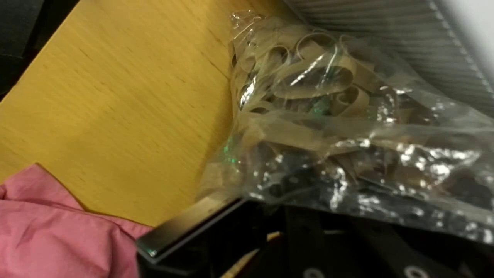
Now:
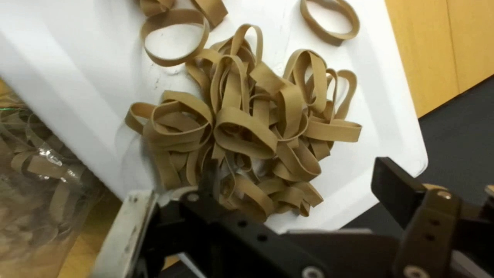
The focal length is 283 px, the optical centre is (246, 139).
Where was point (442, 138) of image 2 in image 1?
out of view
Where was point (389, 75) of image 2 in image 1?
out of view
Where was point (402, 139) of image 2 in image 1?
out of view
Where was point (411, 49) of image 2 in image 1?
out of view
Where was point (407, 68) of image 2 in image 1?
out of view
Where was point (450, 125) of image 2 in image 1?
out of view
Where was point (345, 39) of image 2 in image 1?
out of view
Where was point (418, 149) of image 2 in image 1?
out of view
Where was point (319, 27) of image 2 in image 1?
out of view
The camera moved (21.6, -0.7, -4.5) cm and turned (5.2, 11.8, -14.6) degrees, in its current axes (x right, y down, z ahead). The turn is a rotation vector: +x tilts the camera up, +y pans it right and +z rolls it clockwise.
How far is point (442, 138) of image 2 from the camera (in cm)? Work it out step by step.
In image 1: out of view, so can't triangulate
Estimated depth ≈ 46.4 cm
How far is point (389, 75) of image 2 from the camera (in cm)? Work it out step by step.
In image 1: out of view, so can't triangulate
Estimated depth ≈ 25.0 cm
